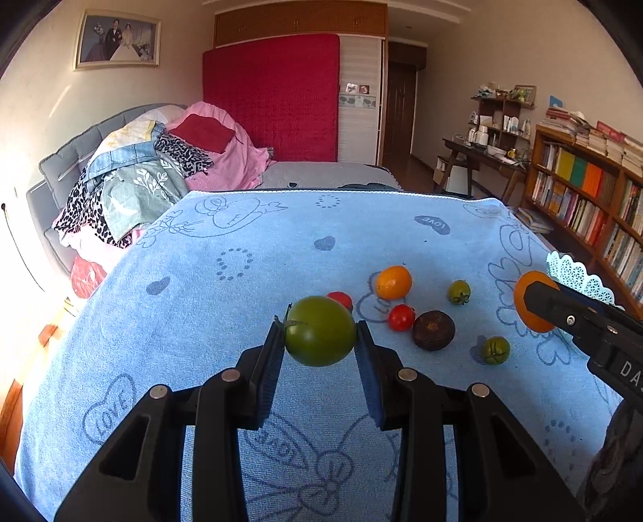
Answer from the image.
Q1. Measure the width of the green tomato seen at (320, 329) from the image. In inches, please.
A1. 1.2

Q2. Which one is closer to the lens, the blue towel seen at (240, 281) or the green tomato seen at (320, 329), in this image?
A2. green tomato

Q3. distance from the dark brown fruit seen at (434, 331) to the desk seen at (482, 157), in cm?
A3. 203.8

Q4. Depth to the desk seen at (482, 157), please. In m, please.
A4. 1.545

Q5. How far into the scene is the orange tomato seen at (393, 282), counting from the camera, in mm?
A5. 251

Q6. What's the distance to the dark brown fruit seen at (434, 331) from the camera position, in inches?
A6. 8.0

